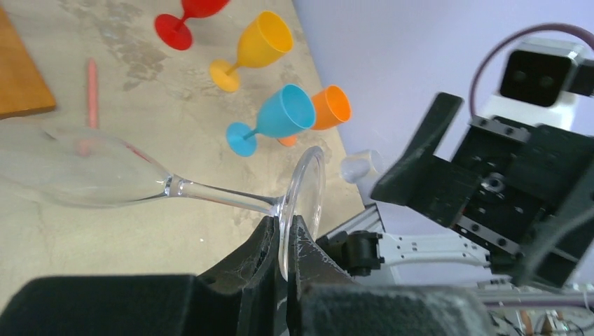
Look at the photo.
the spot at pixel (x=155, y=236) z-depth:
0.448 meters
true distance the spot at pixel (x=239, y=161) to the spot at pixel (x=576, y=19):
0.721 meters
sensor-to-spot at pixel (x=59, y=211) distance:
0.373 meters
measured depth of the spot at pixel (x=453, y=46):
0.720 meters
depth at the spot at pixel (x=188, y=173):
0.516 meters
